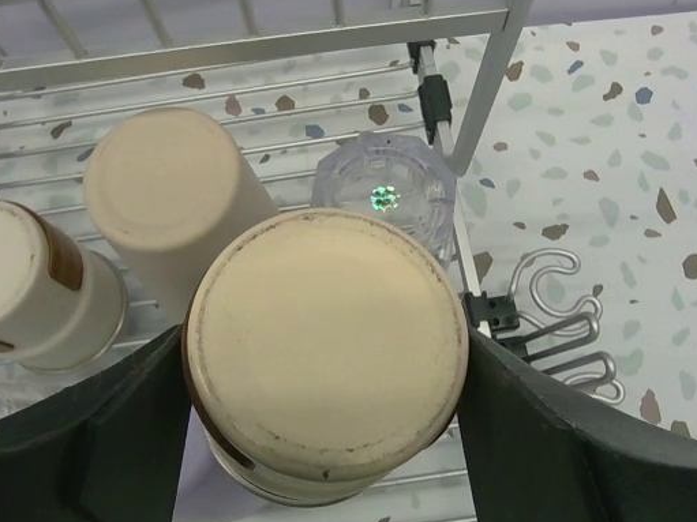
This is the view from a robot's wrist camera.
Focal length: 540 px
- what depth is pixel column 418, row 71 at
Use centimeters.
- 34.0 cm.
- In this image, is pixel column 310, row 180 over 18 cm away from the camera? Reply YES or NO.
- YES.
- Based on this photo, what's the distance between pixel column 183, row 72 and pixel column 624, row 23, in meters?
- 0.349 m.
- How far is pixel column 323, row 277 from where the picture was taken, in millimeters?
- 122 mm.
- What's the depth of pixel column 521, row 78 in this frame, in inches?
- 16.3 in.
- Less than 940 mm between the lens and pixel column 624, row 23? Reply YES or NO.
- YES.
